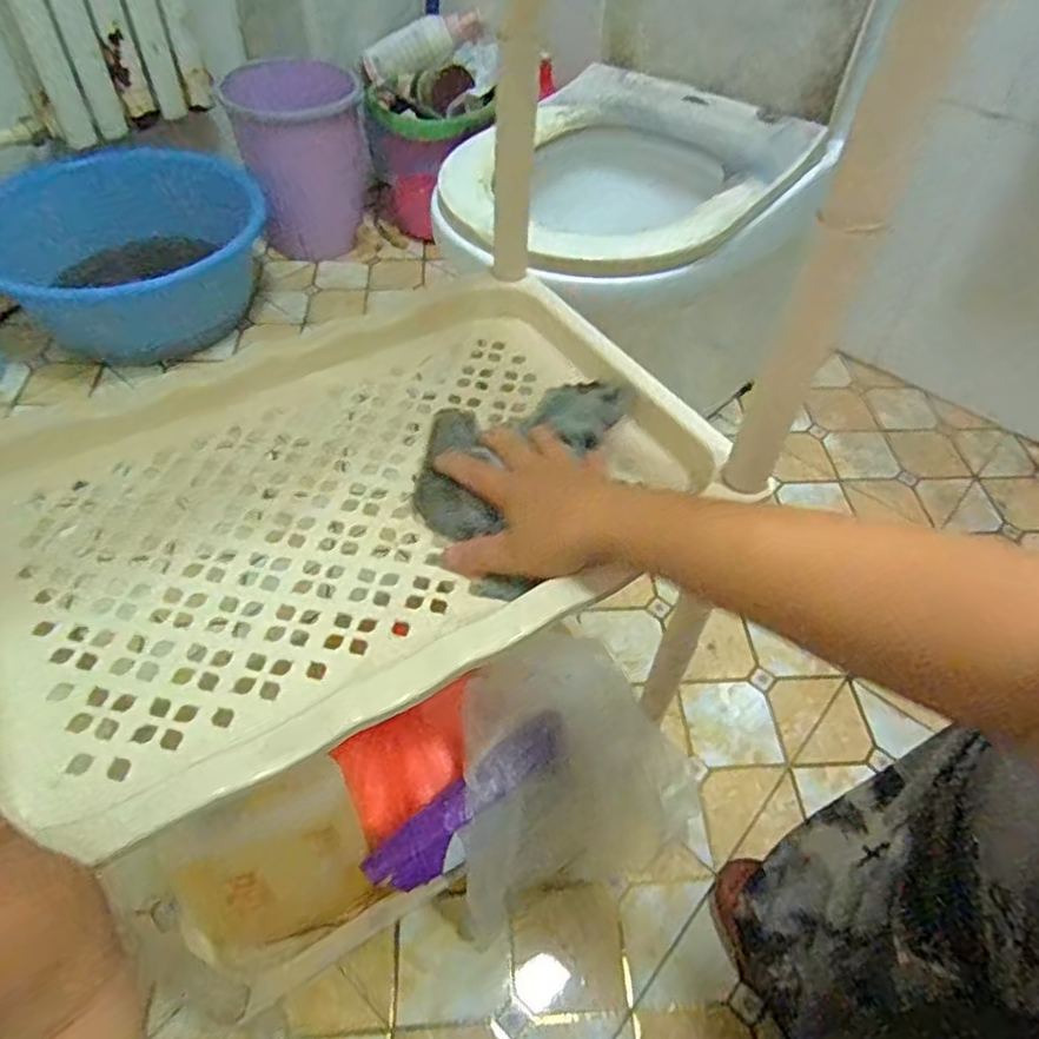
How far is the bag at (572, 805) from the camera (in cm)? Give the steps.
Opposite edges: (561, 627), (484, 946)
Real size ≈ 29.8 cm
Apparent size = sqrt((561 - 484)^2 + (946 - 627)^2) = 328 px
Focal length ≈ 710 px
Depth = focal length * real size / apparent size = 710 * 29.8 / 328 = 64.5 cm
